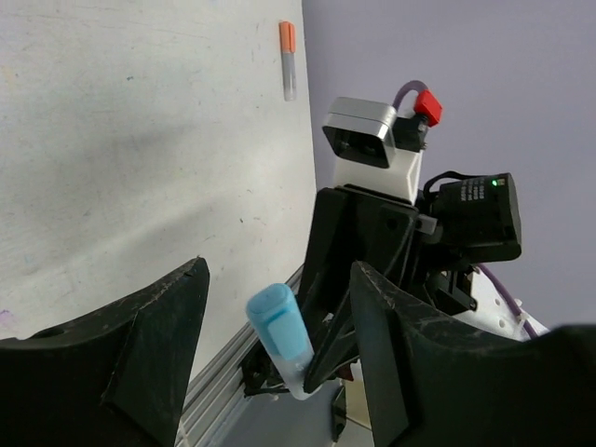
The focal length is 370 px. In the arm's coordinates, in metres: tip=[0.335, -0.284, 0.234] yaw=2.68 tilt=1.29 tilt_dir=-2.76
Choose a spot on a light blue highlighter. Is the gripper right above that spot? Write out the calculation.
Light blue highlighter: at (274, 314)
Spot straight below the gripper: left of the image
Error right in the image ≈ 0.012 m
Error up in the image ≈ -0.024 m
Image right, in the arm's axes = (cos(yaw), sin(yaw)) = (cos(2.68), sin(2.68)) = (-0.895, 0.445)
Image up, in the arm's axes = (-sin(yaw), cos(yaw)) = (-0.445, -0.895)
Move = error right × image right + error up × image up = 0.012 × (-0.895, 0.445) + (-0.024) × (-0.445, -0.895) = (0.000, 0.027) m
Goal = tip + move = (0.335, -0.284) + (0.000, 0.027) = (0.335, -0.257) m
Distance to move = √(0.000² + 0.027²) = 0.027 m
Lined up (within 0.02 m)? 0.027 ≥ 0.02, so no
